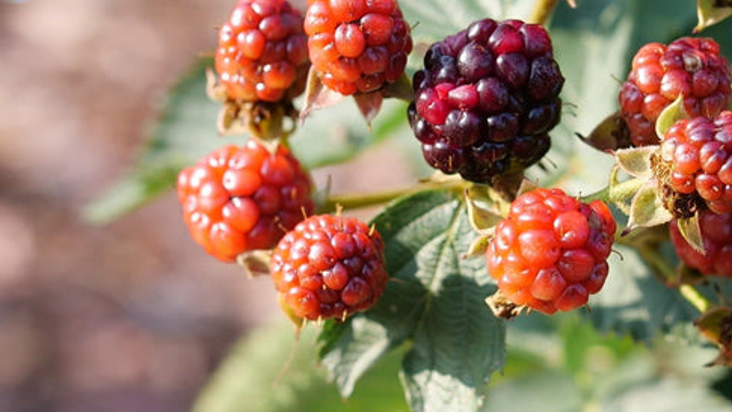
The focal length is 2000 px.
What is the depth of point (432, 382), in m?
0.249
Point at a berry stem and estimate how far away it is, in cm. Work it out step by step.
Pixel: (390, 195)
Opposite edges: (325, 204), (465, 183)
Size in pixels = √((465 − 325)² + (204 − 183)²) = 142 px
True size ≈ 1.9 cm
Depth = focal length × true size ÷ size in pixels = 2000 × 1.9 ÷ 142 = 26.8 cm
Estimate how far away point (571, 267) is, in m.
0.231
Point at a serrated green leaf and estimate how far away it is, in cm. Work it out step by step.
Pixel: (202, 138)
Opposite edges: (88, 207), (402, 110)
Size in pixels = √((402 − 88)² + (207 − 110)²) = 329 px
True size ≈ 5.3 cm
Depth = focal length × true size ÷ size in pixels = 2000 × 5.3 ÷ 329 = 32.2 cm
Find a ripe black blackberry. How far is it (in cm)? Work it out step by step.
Pixel: (486, 100)
Opposite edges: (444, 171), (532, 24)
Size in pixels = √((532 − 444)² + (171 − 24)²) = 171 px
True size ≈ 2.1 cm
Depth = focal length × true size ÷ size in pixels = 2000 × 2.1 ÷ 171 = 24.6 cm
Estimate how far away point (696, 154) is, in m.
0.229
